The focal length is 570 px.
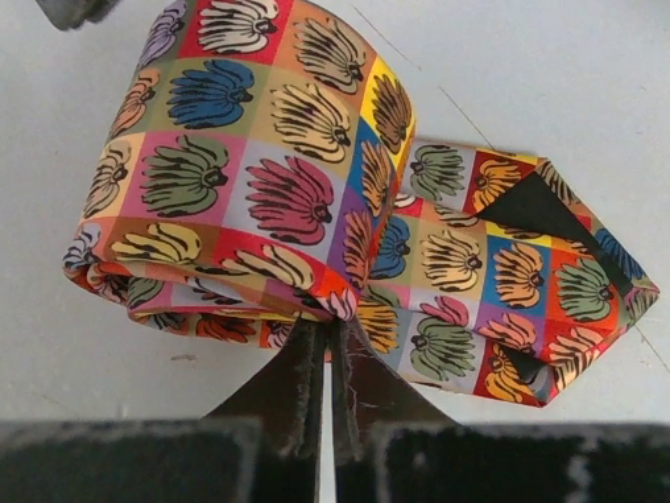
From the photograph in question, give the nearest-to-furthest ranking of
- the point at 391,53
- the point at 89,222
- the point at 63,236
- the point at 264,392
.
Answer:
the point at 264,392 → the point at 89,222 → the point at 63,236 → the point at 391,53

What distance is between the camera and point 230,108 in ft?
0.36

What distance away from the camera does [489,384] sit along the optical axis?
16.2 centimetres

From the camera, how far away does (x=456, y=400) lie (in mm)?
164

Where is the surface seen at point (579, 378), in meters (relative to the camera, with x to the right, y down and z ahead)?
(0.072, 0.037, 0.166)

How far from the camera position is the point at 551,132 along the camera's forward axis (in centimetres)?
19.1

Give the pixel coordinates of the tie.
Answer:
(238, 157)

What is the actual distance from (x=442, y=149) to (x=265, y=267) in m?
0.10

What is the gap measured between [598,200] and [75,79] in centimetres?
18.0

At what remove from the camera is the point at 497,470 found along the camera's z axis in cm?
3.2

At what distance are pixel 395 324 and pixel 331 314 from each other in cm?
5.6

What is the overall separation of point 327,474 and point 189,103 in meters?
0.08

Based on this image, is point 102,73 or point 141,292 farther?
point 102,73

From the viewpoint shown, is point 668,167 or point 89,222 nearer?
point 89,222

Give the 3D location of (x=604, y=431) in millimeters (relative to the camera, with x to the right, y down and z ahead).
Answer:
(16, 11, 34)

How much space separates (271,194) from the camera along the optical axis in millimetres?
107

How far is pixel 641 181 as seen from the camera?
0.19 m

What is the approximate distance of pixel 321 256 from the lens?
0.11 meters
